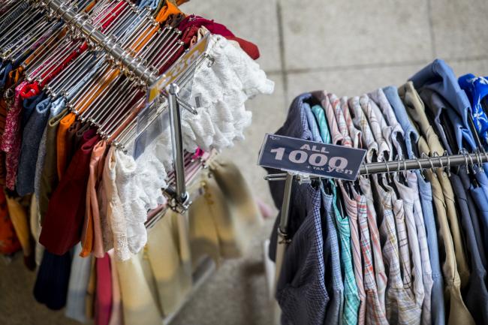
[INFO] the orange garment seen at [91, 206] distance from lens: 1.66 meters
[INFO] camera depth of the point at [49, 142]: 1.64 meters
[INFO] Euclidean distance the clothing tag seen at [311, 157] to the white lace top seen at [196, 131]: 0.28 meters
[INFO] depth at the red garment seen at [69, 201]: 1.68 meters
[INFO] distance camera to the point at [19, 44]: 1.70 meters
[INFO] distance from the point at [43, 89] to the orange garment seen at [91, 206]: 0.29 meters
[INFO] the white lace top depth estimate: 1.70 meters
